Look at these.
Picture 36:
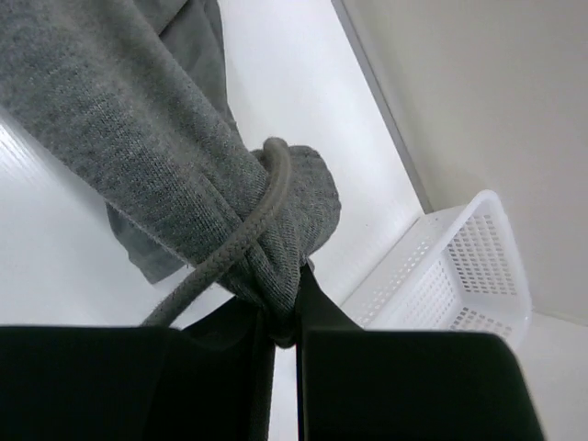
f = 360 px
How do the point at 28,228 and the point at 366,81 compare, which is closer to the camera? the point at 28,228
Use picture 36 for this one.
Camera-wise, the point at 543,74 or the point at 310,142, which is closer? the point at 543,74
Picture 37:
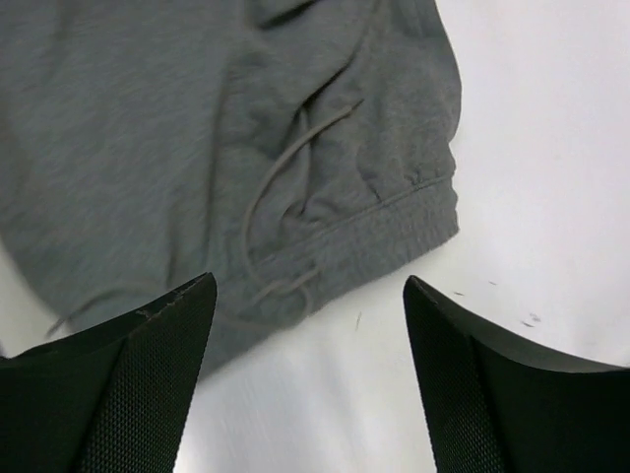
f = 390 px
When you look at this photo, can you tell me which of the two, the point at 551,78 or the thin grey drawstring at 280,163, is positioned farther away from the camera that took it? the point at 551,78
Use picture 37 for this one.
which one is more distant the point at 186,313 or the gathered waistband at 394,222 the gathered waistband at 394,222
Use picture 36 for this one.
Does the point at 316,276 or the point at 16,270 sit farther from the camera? the point at 316,276
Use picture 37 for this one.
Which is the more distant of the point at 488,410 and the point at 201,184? the point at 201,184
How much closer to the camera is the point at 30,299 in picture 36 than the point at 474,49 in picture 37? 5.2 centimetres
